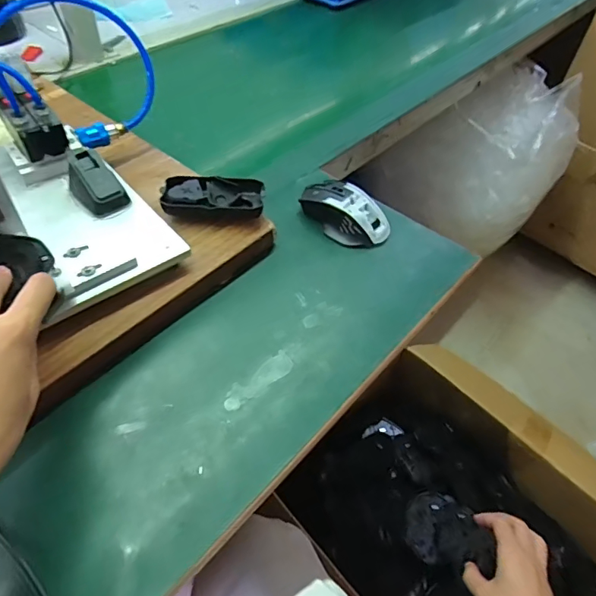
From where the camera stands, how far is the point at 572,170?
1.345 meters

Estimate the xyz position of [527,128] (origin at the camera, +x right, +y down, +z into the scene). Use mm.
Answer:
(507, -375, 1068)

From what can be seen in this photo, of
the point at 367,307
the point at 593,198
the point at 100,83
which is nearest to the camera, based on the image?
the point at 367,307

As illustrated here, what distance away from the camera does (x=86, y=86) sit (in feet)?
2.735

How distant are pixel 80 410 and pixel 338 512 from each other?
0.454 meters

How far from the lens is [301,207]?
591mm

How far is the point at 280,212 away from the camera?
1.940ft

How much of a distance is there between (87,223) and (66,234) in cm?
2.6

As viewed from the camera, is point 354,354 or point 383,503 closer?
point 354,354

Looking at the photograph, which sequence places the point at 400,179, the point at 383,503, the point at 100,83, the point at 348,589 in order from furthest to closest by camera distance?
the point at 400,179 → the point at 100,83 → the point at 383,503 → the point at 348,589

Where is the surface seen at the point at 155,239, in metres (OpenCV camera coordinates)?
(-0.139, -0.057, 0.469)

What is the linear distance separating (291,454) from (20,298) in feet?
0.768

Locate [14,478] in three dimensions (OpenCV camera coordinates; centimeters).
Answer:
(-21.8, 13.9, 37.2)

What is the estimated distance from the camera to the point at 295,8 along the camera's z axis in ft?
3.557

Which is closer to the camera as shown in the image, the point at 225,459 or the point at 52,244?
the point at 225,459

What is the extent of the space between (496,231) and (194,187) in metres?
0.855

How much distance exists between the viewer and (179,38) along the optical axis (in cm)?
96.6

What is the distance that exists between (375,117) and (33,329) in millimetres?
585

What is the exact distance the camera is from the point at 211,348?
44.9 centimetres

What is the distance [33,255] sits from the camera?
0.389 m

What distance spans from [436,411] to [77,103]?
2.518 ft

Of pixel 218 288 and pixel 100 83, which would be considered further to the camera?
pixel 100 83

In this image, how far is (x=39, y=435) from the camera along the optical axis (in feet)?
1.288
